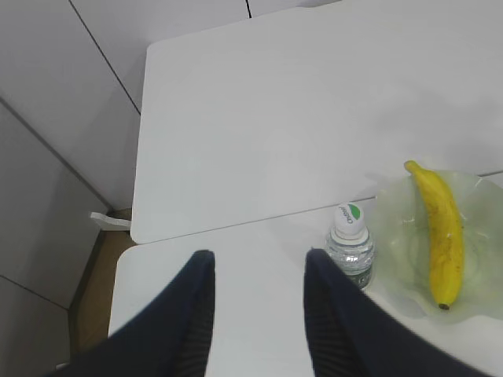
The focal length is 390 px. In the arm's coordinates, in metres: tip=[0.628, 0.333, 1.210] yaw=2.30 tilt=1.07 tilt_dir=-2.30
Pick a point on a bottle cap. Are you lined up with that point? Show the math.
Bottle cap: pixel (350, 225)
Where the gripper would land if lowered vertically: below the picture
Error right in the picture: about 0.054 m
Error up in the picture: about 0.169 m
Picture right, in the arm's axes = (cos(yaw), sin(yaw)) = (cos(2.30), sin(2.30)) = (-0.666, 0.746)
Picture up, in the arm's axes = (-sin(yaw), cos(yaw)) = (-0.746, -0.666)
Move = error right * picture right + error up * picture up = 0.054 * (-0.666, 0.746) + 0.169 * (-0.746, -0.666) = (-0.162, -0.072) m
Goal = tip + move = (0.628, 0.333) + (-0.162, -0.072) = (0.466, 0.261) m
Distance to move = sqrt((-0.162)^2 + (-0.072)^2) = 0.177 m
Lined up (within 0.02 m)? 0.177 >= 0.02, so no
